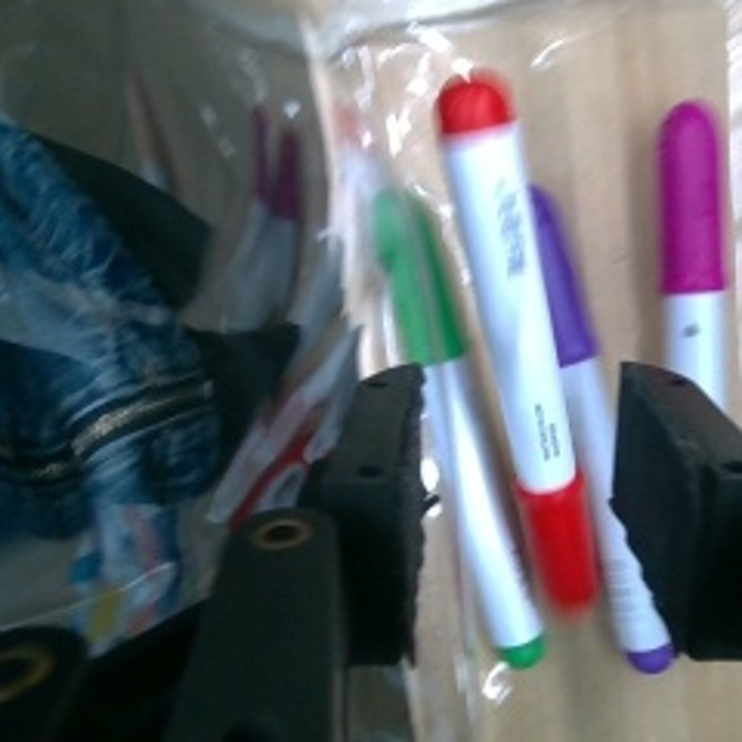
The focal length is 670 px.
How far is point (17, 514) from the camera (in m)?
0.203
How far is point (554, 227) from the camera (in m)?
0.174
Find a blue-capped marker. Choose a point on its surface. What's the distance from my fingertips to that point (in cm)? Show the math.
Where the fingertips would meet: pixel (515, 410), depth ≈ 11.2 cm
Blue-capped marker: pixel (638, 626), depth ≈ 18.0 cm
Forward = object depth − fingertip depth = 18.0 − 11.2 = 6.8 cm
Right of the fingertips ≈ 3.8 cm
Down from the fingertips ≈ 6.2 cm
Distance = √(forward² + right² + down²) = √(6.8² + 3.8² + 6.2²) = 10.0 cm
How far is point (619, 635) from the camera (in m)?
0.185
